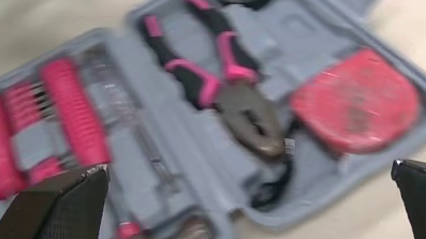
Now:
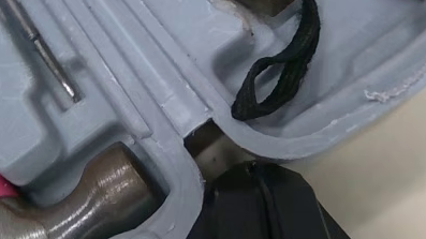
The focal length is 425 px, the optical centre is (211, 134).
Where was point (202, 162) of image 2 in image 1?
[233, 226]
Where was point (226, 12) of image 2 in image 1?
[251, 160]
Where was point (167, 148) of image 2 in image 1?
[219, 217]
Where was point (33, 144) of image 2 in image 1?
[155, 210]
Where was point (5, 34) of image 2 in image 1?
[145, 158]
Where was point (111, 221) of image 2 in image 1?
out of view
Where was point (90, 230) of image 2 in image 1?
out of view
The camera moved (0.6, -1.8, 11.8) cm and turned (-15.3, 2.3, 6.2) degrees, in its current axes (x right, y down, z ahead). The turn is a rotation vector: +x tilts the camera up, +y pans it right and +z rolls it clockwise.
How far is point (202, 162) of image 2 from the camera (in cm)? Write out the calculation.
Match in image 1: (233, 226)
Lens distortion: small
With the camera's turn undone = (233, 226) rotated by (15.3, -2.3, -6.2) degrees = (219, 109)
Disparity in y = 109 - 162 = -53 px
Pixels from centre = 109 - 134 = -25 px
Depth = (focal length * move down - pixels from centre * move ahead) / disparity = (425 * (-1.8) - (-25) * 11.8) / (-53) = (-765 - (-295)) / (-53) = -470 / (-53) = 8.9 cm
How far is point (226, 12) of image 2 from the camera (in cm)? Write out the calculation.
Match in image 1: (251, 160)
Lens distortion: small
With the camera's turn undone = (251, 160) rotated by (15.3, -2.3, -6.2) degrees = (231, 42)
Disparity in y = 42 - 12 = 30 px
Pixels from centre = 42 - 134 = -92 px
Depth = (focal length * move down - pixels from centre * move ahead) / disparity = (425 * (-1.8) - (-92) * 11.8) / 30 = (-765 - (-1085.6)) / 30 = 320.6 / 30 = 10.7 cm
